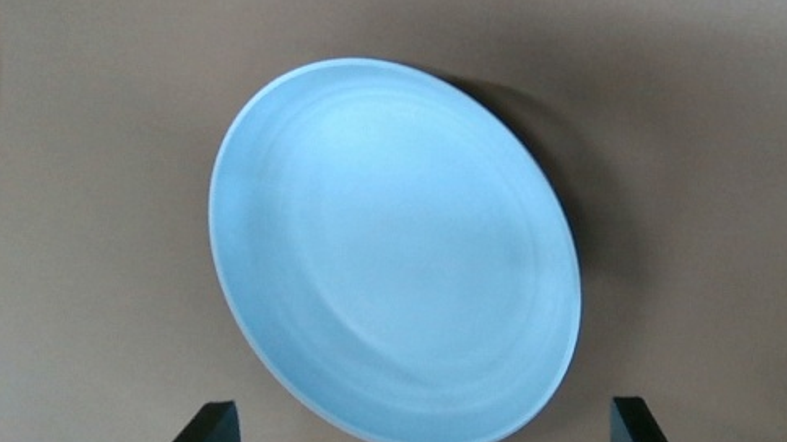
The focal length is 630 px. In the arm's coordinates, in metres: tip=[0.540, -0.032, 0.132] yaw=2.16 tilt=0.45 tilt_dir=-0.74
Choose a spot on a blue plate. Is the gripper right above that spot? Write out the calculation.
Blue plate: pixel (395, 254)
Where the gripper would land: (561, 258)
Gap right in the picture ~ -0.090 m
Gap up in the picture ~ -0.012 m
Picture right, in the arm's axes = (cos(yaw), sin(yaw)) = (cos(2.16), sin(2.16)) = (-0.556, 0.831)
Picture up, in the arm's axes = (-sin(yaw), cos(yaw)) = (-0.831, -0.556)
Move = gap right * picture right + gap up * picture up = -0.090 * (-0.556, 0.831) + (-0.012) * (-0.831, -0.556) = (0.060, -0.068) m
Target = tip + move = (0.540, -0.032) + (0.060, -0.068) = (0.600, -0.100) m
Distance to move = sqrt(0.060**2 + (-0.068)**2) = 0.091 m
Lined up (within 0.02 m)? 0.091 >= 0.02, so no
